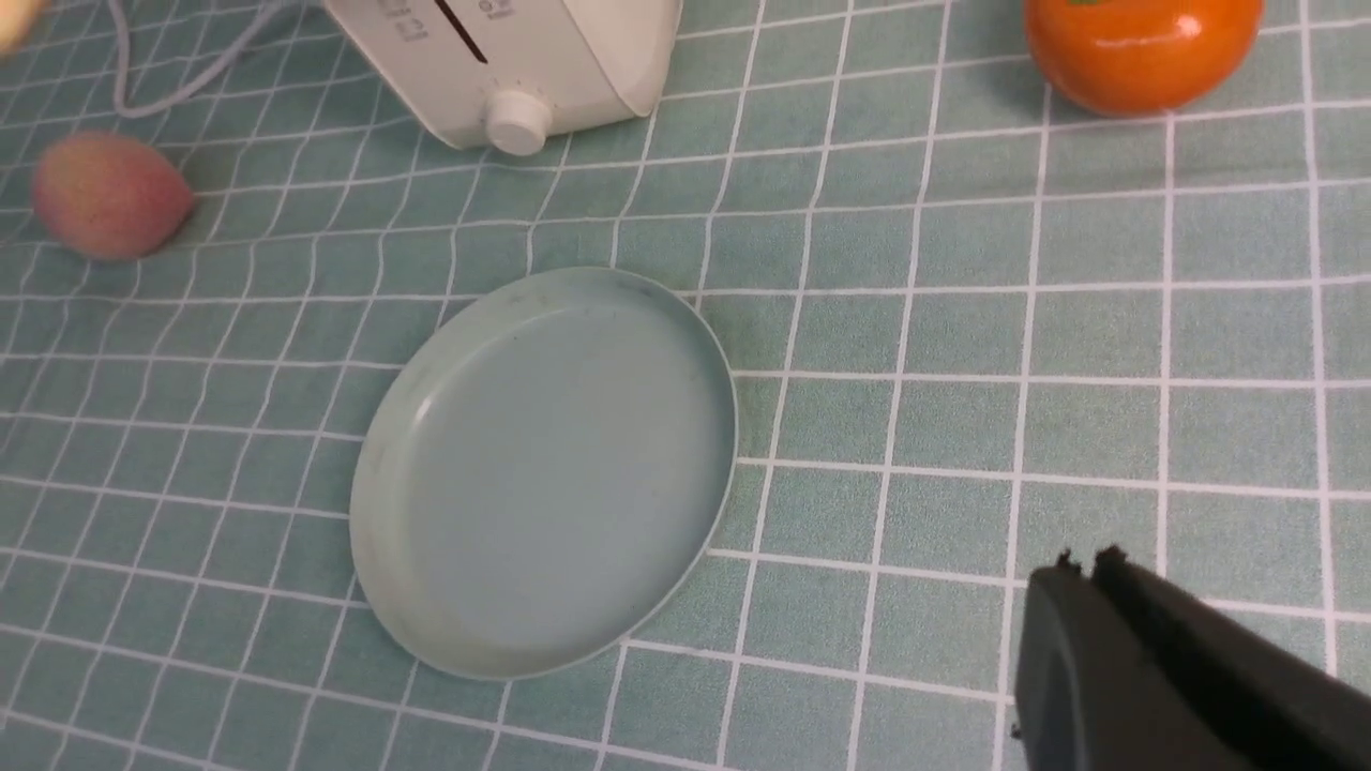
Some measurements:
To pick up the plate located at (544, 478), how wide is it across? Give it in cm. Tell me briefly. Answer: About 19.5 centimetres.
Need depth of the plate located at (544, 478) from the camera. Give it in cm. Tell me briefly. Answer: Around 45.1 centimetres.
